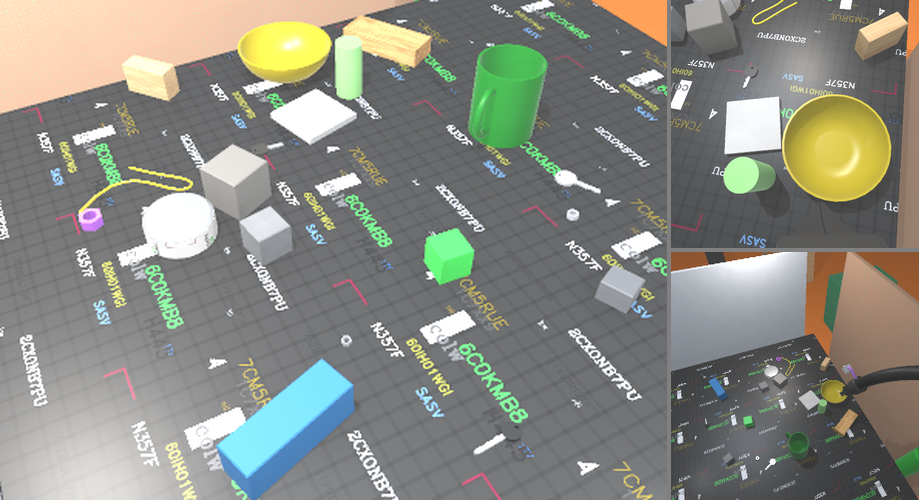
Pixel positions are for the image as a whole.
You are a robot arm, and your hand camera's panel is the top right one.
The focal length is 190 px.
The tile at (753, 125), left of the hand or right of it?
left
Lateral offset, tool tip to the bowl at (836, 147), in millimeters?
36 to the right
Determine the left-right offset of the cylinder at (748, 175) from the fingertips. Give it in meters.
0.072 to the left
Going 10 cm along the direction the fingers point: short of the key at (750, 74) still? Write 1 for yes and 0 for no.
1
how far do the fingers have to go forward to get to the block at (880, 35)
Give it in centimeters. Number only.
15.8
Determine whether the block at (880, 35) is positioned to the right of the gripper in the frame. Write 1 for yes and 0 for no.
1
